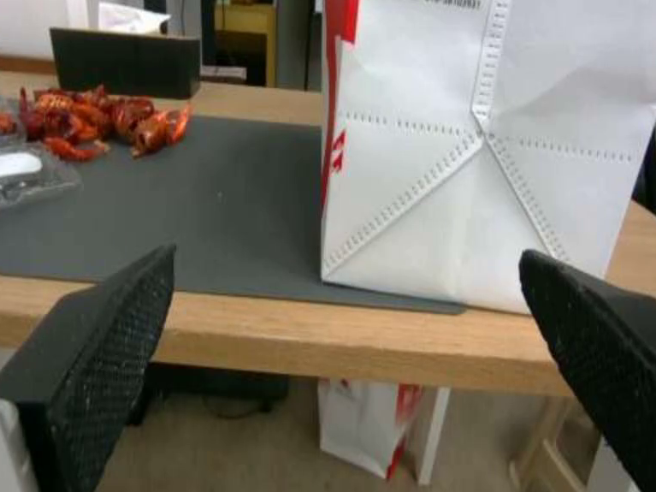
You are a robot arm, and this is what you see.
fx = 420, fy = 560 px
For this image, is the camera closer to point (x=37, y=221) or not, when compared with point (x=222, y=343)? No
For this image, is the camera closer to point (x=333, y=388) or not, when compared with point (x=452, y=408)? Yes
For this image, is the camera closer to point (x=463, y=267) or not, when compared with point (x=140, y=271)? No
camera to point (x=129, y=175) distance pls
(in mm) 438 mm
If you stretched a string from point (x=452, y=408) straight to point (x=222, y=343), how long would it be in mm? 1254 mm
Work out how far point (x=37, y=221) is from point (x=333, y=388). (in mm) 878 mm
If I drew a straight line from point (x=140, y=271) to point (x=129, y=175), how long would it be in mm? 389 mm
